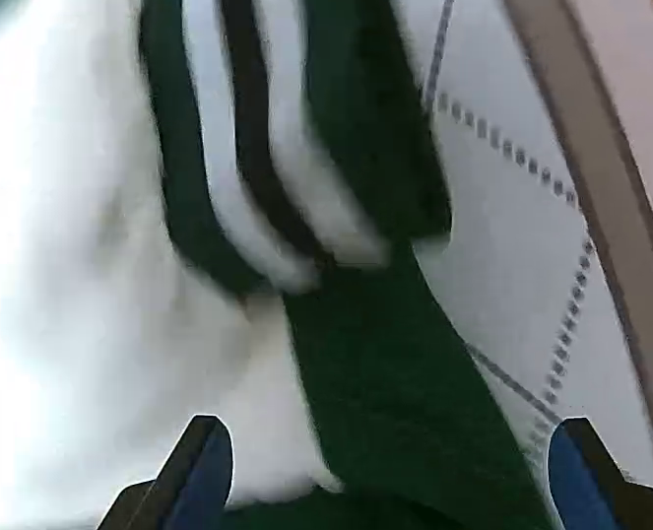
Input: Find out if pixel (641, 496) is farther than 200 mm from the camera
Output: no
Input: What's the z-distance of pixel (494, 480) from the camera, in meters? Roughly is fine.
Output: 0.20 m
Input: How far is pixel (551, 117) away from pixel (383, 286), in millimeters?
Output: 91 mm
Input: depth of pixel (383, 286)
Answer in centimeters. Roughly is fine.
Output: 22 cm
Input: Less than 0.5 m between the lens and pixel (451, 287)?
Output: yes
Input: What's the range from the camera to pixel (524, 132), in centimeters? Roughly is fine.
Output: 22 cm
